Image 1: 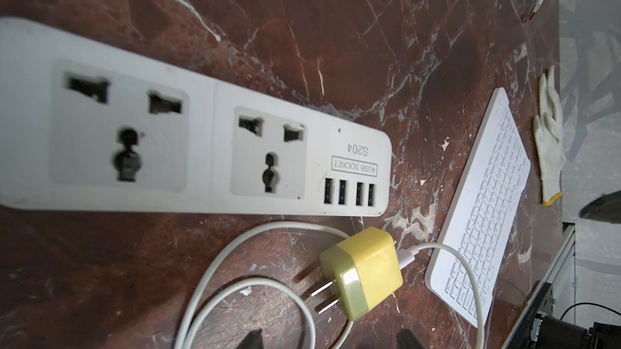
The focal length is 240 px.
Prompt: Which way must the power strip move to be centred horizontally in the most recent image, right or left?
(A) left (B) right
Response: (B) right

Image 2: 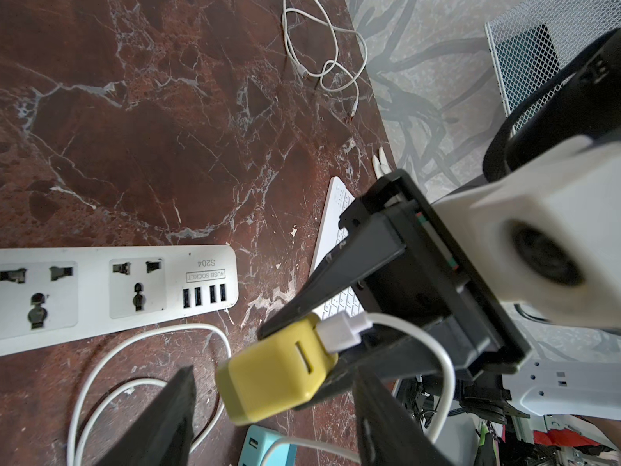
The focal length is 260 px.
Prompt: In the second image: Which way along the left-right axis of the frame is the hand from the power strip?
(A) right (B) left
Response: (A) right

